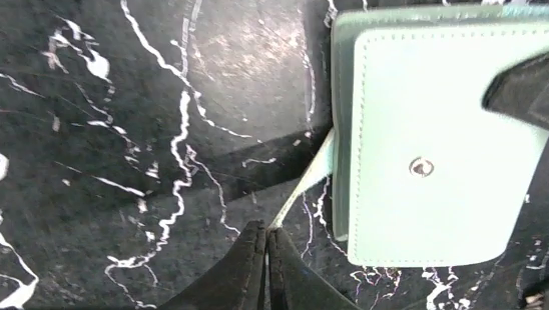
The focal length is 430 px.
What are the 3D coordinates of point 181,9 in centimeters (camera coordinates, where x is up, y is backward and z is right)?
(4.5, -13.6, -2.9)

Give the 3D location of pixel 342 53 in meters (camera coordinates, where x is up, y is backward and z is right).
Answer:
(0.034, -0.148, 0.023)

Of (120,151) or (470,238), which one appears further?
(470,238)

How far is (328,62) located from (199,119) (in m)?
0.05

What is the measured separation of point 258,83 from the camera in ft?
0.51

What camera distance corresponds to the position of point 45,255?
0.524 feet

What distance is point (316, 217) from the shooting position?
19.6 centimetres

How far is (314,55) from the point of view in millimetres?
158

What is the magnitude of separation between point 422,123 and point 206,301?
103 millimetres

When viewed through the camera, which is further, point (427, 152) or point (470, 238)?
point (470, 238)

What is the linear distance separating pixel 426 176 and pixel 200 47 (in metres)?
0.09

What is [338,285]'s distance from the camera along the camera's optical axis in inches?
8.81

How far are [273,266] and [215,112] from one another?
0.07 metres

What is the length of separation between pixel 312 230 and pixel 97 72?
0.11 m

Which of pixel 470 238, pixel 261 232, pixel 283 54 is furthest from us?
pixel 470 238

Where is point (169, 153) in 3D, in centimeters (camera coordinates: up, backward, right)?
(0.0, -15.7, -3.8)

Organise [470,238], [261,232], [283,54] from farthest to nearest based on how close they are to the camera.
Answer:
[470,238], [283,54], [261,232]

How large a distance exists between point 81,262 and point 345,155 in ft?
0.36

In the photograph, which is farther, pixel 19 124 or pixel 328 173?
pixel 328 173

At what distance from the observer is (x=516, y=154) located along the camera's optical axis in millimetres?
158

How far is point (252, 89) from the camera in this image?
15.6 centimetres

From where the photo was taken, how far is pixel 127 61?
13.8 centimetres

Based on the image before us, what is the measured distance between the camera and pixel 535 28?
131 mm
